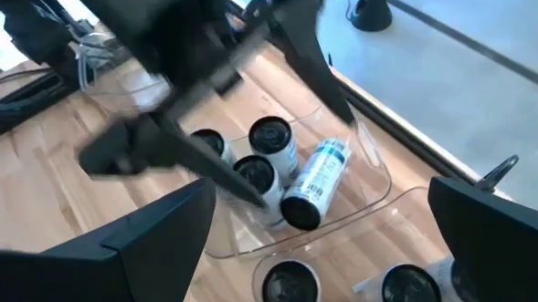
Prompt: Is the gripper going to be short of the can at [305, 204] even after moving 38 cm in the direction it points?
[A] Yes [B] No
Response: [B]

